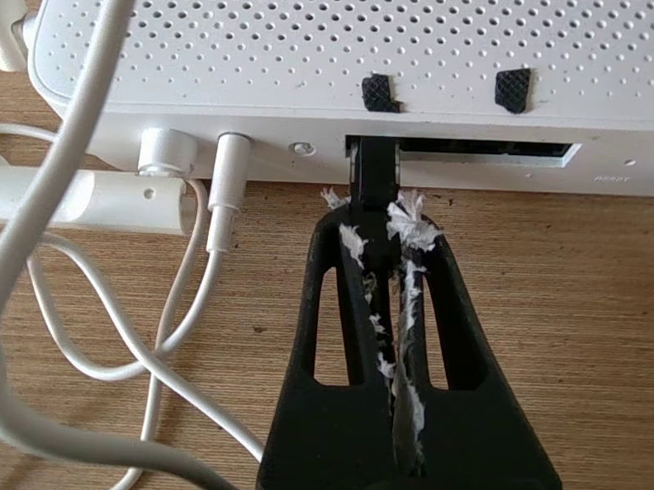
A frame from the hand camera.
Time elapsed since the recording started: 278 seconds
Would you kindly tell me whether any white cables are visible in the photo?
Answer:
Yes, there are white cables on the left side of the photo.
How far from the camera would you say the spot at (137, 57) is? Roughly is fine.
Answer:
5 in
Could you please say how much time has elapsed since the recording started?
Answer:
278 seconds
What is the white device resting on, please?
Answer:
The white device is resting on a surface with a wood-grain look.
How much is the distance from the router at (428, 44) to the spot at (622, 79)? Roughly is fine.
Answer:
2 in
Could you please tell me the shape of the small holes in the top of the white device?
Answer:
The small holes are round.
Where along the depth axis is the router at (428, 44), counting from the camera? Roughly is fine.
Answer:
5 in
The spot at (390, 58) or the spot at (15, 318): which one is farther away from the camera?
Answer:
The spot at (15, 318)
